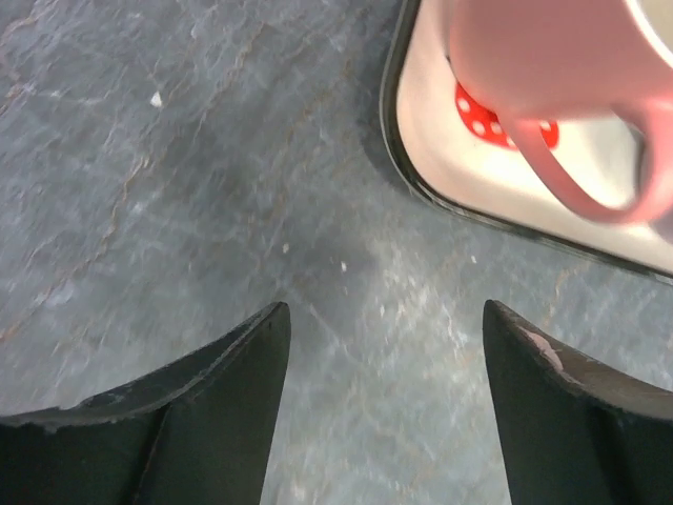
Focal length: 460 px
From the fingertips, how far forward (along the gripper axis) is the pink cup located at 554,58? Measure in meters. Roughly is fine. Approximately 0.05 m.
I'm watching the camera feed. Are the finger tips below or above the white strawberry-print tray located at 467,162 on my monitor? In the photo, the finger tips are below the white strawberry-print tray located at 467,162.
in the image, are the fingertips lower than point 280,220 Yes.
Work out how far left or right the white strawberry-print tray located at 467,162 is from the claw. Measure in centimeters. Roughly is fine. It comes to 4 cm right.
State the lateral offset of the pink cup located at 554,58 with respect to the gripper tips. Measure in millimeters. 52 mm right to line up with the pink cup located at 554,58.
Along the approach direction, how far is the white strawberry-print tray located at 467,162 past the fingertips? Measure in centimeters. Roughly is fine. Approximately 8 cm.
